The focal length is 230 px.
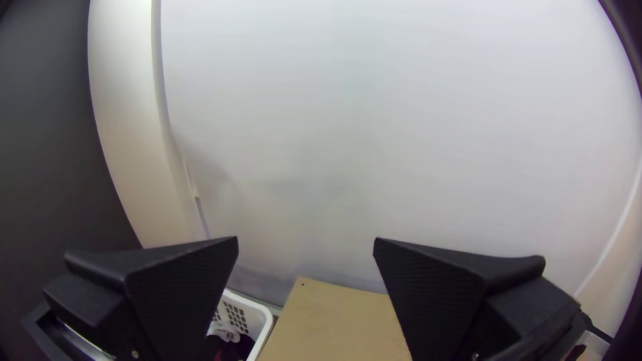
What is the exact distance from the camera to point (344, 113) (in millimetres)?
459

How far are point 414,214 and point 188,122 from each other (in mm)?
655

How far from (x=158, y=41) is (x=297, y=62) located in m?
0.453

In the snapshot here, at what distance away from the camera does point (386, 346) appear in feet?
1.460

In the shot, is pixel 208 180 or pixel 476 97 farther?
pixel 208 180

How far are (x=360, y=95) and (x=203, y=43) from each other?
1.330 feet

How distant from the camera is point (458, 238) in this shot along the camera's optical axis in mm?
514

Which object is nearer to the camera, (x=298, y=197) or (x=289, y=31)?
(x=289, y=31)

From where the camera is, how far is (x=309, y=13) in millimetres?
372

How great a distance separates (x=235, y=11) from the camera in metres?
0.401

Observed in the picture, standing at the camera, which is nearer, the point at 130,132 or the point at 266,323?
the point at 266,323

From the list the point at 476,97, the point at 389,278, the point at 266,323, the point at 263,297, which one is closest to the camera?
the point at 389,278

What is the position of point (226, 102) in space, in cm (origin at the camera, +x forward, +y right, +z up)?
(52.2, -19.4, 20.4)

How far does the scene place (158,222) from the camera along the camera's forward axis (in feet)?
2.795

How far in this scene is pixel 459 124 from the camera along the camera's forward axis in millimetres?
391

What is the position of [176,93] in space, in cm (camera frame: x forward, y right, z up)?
(54.8, -36.7, 26.2)

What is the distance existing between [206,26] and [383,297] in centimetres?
86.9

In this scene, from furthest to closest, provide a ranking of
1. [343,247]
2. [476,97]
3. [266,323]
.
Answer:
[343,247]
[266,323]
[476,97]

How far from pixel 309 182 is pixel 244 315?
17.90 inches

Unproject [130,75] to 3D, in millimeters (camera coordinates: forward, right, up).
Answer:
(546, -587, 371)

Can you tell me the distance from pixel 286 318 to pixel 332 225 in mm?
282

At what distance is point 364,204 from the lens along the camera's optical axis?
55.0cm

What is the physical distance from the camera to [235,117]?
0.536 meters
